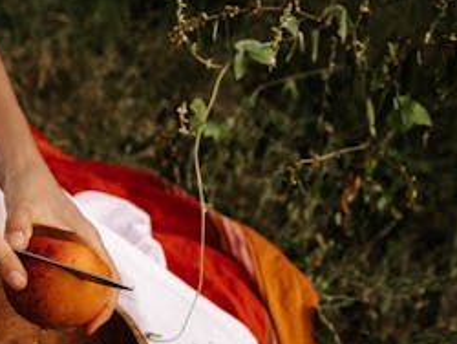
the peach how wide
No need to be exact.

3 in.

